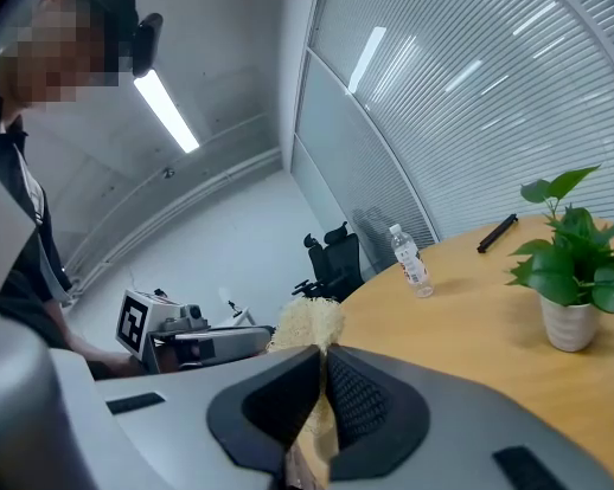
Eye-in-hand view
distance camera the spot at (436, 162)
29 in
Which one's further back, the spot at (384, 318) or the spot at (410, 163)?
The spot at (410, 163)
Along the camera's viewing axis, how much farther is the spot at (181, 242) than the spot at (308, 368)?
120 in
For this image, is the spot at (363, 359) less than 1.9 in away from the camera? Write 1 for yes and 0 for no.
0
